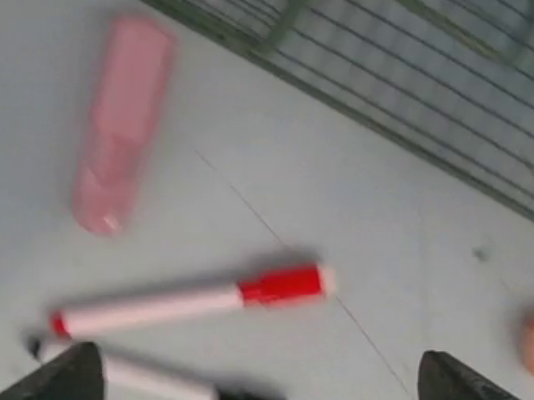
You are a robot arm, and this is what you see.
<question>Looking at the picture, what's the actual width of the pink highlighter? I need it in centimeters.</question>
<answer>2.4 centimetres.</answer>
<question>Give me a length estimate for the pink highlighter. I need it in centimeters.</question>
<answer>8.5 centimetres.</answer>
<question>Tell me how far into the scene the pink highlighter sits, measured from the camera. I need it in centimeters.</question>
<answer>25.8 centimetres.</answer>
